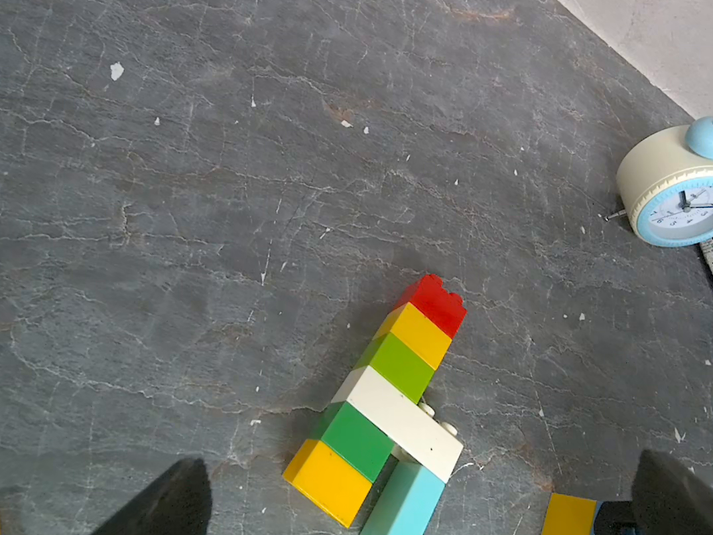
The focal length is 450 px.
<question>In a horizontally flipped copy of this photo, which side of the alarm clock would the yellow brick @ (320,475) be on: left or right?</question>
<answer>right</answer>
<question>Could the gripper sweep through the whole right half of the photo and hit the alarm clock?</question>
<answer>yes</answer>
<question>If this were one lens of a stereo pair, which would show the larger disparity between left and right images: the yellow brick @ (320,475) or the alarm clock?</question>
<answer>the yellow brick</answer>
